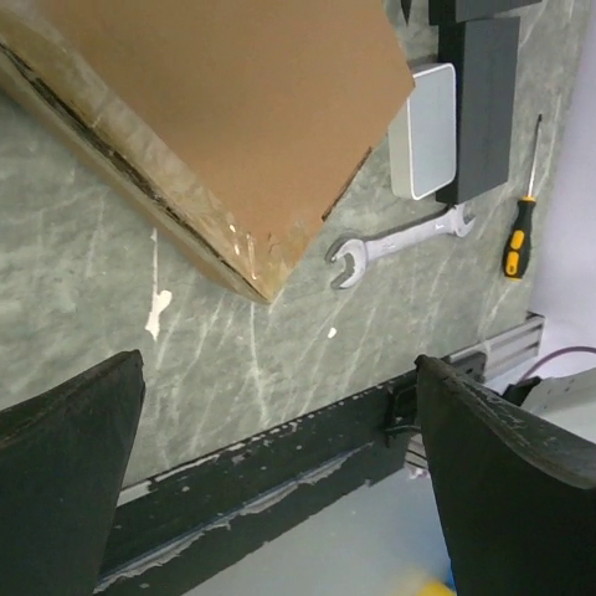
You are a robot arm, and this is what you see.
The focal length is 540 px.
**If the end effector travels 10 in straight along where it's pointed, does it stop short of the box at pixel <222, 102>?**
no

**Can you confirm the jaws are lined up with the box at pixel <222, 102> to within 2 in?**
yes

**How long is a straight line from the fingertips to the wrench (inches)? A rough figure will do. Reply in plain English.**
About 13 in.

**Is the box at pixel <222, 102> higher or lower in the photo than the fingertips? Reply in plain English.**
In the photo, the box at pixel <222, 102> appears higher than the fingertips.

